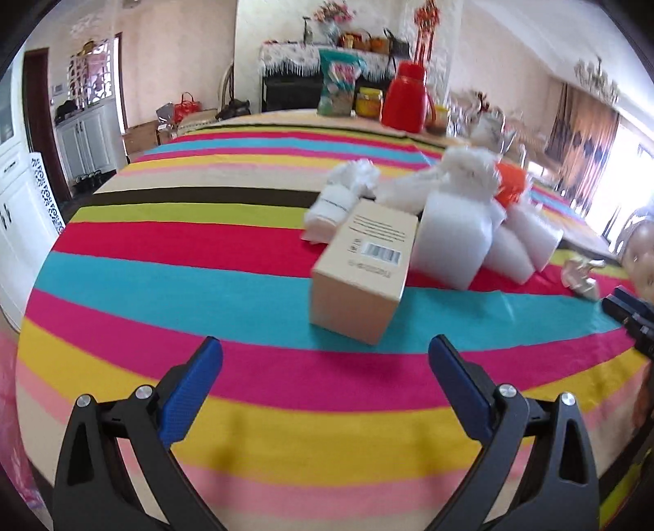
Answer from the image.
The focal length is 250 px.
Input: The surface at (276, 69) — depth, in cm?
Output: Looks like 168.5 centimetres.
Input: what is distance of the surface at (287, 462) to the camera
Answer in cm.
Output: 10.4 centimetres or so.
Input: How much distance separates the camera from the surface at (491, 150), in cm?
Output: Maybe 62.7 centimetres.
